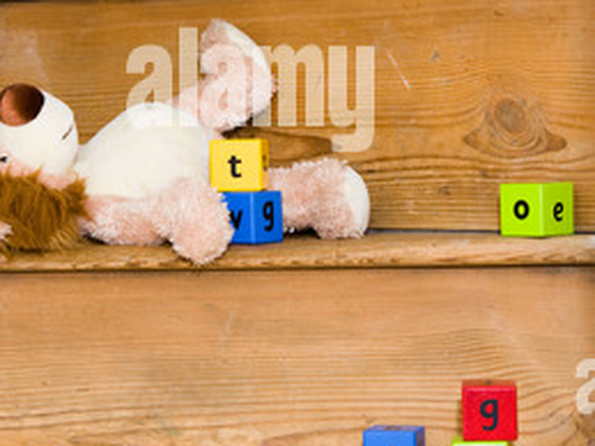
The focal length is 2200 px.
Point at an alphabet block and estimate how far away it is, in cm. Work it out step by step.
Position in the image: (536, 210)
Edge pixels: (499, 210), (573, 208)
Apparent span = sqrt((573 - 499)^2 + (210 - 208)^2) = 74 px
Real span ≈ 5.4 cm
Depth = focal length * real span / apparent span = 2200 * 5.4 / 74 = 160.5 cm
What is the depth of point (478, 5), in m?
1.683
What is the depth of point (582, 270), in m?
1.564
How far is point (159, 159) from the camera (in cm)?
166.4
